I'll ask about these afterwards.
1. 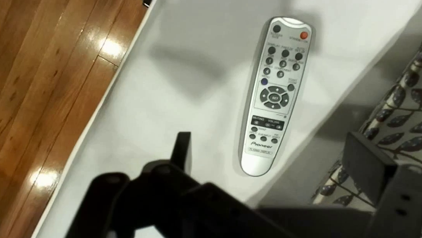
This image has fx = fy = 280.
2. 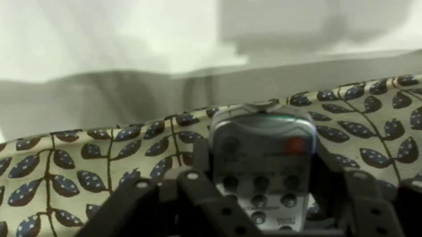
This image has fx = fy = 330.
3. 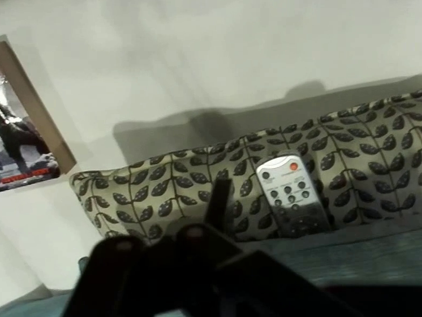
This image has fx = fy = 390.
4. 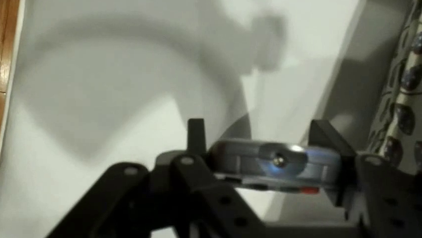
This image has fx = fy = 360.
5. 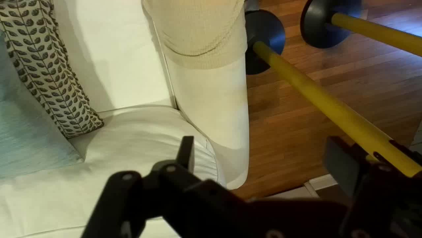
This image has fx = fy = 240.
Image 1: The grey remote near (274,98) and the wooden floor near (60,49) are 797mm apart.
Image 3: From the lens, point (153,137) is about 530mm away.
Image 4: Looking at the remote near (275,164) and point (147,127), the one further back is point (147,127).
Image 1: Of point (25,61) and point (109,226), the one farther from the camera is point (25,61).
